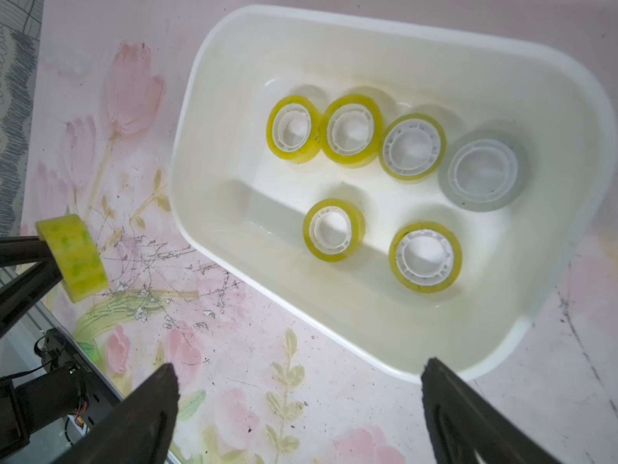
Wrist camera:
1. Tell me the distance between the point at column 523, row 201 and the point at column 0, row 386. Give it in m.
around 0.576 m
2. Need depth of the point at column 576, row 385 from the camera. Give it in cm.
around 17.2 cm
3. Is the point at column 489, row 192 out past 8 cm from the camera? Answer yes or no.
yes
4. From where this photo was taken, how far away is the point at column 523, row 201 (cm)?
around 17.2 cm
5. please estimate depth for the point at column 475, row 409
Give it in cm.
around 7.3 cm
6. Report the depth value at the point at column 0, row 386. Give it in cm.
around 30.9 cm
